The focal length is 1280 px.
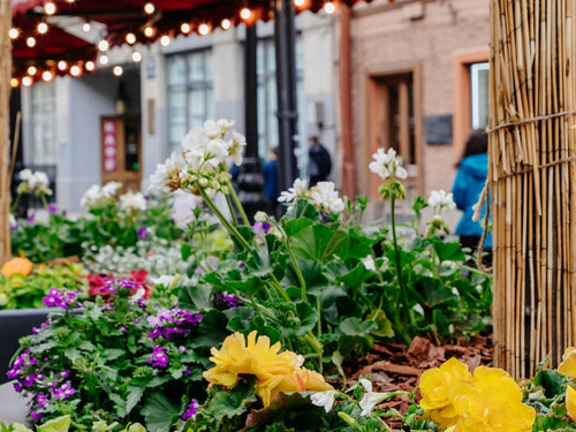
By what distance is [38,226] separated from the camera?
5237 millimetres

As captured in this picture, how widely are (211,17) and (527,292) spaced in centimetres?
932

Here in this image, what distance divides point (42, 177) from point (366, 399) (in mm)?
4367

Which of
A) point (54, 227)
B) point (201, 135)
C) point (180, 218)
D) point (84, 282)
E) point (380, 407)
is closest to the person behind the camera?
point (380, 407)

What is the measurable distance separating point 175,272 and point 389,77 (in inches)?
701

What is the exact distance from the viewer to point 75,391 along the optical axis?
2401 millimetres

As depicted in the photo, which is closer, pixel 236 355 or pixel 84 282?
pixel 236 355

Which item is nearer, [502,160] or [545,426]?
[545,426]

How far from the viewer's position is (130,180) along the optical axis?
28.6 m

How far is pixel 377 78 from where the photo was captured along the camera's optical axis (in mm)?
21357

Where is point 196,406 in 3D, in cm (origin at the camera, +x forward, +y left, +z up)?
(223, 16, -33)

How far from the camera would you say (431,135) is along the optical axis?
20095 mm

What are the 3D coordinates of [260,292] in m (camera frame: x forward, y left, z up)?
(2.52, 0.05, -0.15)

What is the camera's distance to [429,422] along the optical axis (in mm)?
1963

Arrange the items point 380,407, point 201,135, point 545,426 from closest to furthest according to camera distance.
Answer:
point 545,426
point 380,407
point 201,135

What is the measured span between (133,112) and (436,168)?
10.7m

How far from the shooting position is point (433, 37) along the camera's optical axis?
20069mm

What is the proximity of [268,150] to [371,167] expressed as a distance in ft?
64.3

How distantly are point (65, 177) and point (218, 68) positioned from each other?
772cm

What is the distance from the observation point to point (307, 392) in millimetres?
2002

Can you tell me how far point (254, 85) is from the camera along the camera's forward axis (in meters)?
11.4

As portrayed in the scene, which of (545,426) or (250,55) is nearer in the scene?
(545,426)

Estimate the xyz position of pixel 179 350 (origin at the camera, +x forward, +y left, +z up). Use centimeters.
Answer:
(240, 20, -25)
